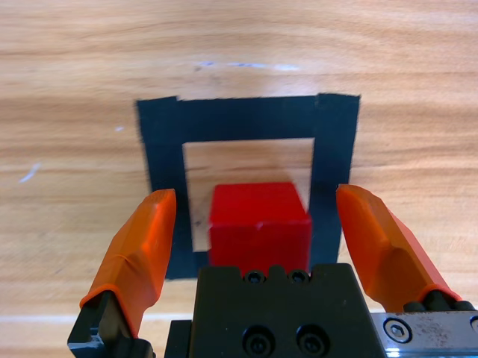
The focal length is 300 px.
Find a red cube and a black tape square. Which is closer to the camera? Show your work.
Red cube: at (259, 224), depth: about 11.4 cm
Black tape square: at (250, 118), depth: about 13.7 cm
Comparison: 11.4 < 13.7
Closer to the camera: red cube
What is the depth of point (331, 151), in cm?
14.3
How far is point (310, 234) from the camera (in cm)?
11.7
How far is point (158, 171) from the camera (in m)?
0.147
